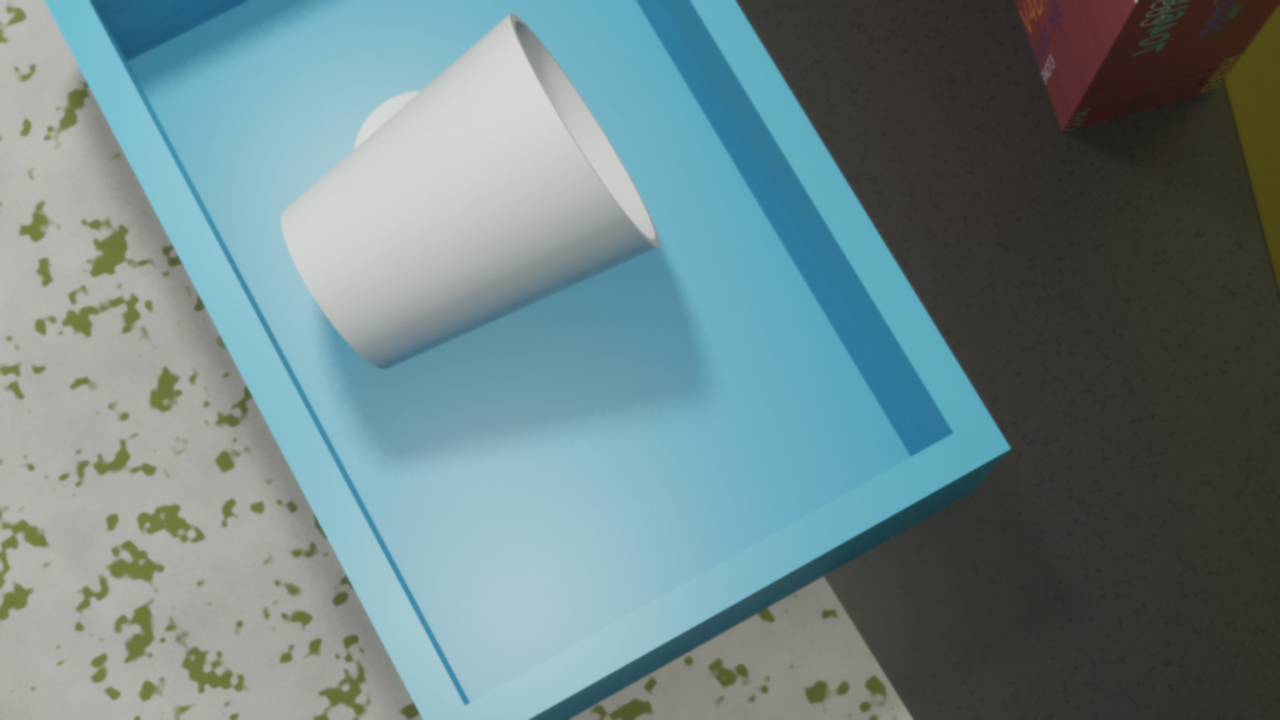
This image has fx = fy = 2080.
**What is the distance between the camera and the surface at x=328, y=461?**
Roughly 650 millimeters.

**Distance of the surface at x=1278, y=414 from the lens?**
Roughly 732 millimeters.

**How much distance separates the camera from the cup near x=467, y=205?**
Roughly 647 millimeters.

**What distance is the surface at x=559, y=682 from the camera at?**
Roughly 633 millimeters.

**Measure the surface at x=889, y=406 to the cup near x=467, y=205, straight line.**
Roughly 168 millimeters.

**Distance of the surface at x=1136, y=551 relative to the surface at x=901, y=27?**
Roughly 209 millimeters.

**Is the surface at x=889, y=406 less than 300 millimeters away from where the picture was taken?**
No.

